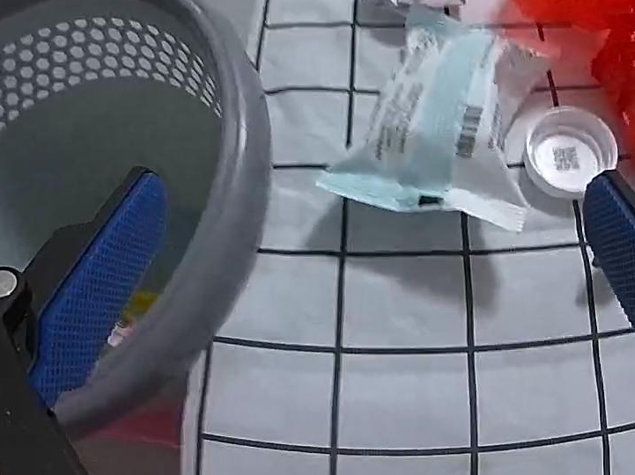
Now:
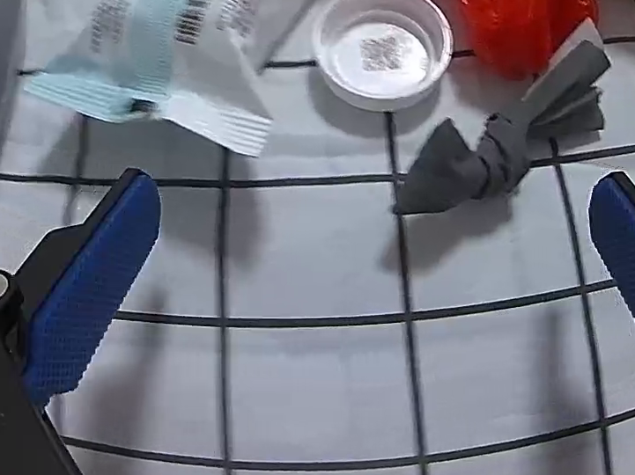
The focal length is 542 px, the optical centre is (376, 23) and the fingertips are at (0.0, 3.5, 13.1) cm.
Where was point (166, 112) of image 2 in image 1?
[453, 204]
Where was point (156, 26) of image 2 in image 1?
[438, 144]
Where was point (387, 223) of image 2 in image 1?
[579, 275]
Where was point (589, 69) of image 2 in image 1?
out of view
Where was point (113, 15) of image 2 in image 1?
[394, 132]
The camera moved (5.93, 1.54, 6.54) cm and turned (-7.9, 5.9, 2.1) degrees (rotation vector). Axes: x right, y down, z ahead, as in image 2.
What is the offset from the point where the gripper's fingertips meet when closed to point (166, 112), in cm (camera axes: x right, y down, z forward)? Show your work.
Same point in image 1: (453, 204)
Lens distortion: significant, but it mostly cancels in the depth
Without the rotation = (453, 204) rotated by (7.9, -5.9, -2.1) degrees = (400, 121)
Shift in x = 400 - 166 = 234 px
Pixels from centre = 400 - 376 = 24 px
Depth = (focal length * move right - pixels from centre * move ahead) / shift = (542 * 5.93 - 24 * 6.54) / 234 = (3214.06 - 156.96) / 234 = 3057.1 / 234 = 13.1 cm
Right of the camera: about -5.4 cm
Down from the camera: about 2.3 cm
From the fingertips = (right, down, depth) - fingertips = (-5.4, 2.3, 13.1) - (0.0, 3.5, 13.1) = (-5.4, -1.2, 0.0) cm
Between the fingers? no
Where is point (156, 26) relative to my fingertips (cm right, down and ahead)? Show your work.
Same point in image 1: (438, 144)
Lens distortion: significant, but it mostly cancels in the depth
Without the rotation = (438, 144) rotated by (7.9, -5.9, -2.1) degrees = (384, 66)
Shift in x = 384 - 156 = 228 px
Pixels from centre = 384 - 376 = 8 px
Depth = (focal length * move right - pixels from centre * move ahead) / shift = (542 * 5.93 - 8 * 6.54) / 228 = (3214.06 - 52.32) / 228 = 3161.74 / 228 = 13.9 cm
Right of the camera: about -6.0 cm
Down from the camera: about 0.1 cm
From the fingertips = (right, down, depth) - fingertips = (-6.0, 0.1, 13.9) - (0.0, 3.5, 13.1) = (-6.0, -3.4, 0.8) cm
Between the fingers? no
